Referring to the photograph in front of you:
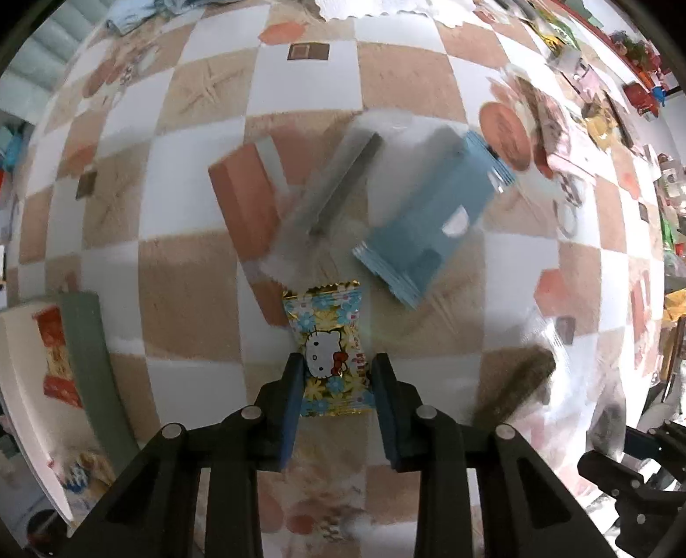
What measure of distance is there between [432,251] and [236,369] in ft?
0.365

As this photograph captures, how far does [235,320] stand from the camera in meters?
0.123

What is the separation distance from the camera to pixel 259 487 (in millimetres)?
124

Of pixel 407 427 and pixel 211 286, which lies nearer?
pixel 407 427

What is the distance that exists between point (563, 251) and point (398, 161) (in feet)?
0.413

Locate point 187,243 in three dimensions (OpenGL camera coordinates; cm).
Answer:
(-7.9, 1.9, -12.1)

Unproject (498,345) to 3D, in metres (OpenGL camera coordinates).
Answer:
(0.089, -0.036, -0.132)

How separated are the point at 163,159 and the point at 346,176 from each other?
0.352ft

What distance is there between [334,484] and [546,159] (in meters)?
0.254

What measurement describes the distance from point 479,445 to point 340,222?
108 mm

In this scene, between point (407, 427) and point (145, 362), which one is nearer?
point (407, 427)

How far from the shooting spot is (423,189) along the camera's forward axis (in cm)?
12.1

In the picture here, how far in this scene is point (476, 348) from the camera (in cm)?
13.1

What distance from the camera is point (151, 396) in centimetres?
11.9

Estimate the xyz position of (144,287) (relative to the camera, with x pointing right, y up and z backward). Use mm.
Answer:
(-110, -3, -119)

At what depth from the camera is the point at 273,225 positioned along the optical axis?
124mm

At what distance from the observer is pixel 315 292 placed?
12.0 centimetres

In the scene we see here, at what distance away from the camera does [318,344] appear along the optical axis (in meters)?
0.118

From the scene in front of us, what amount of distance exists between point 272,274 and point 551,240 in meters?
0.170

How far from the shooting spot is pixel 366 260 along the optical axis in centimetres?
12.0

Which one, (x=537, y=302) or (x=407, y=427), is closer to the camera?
(x=407, y=427)
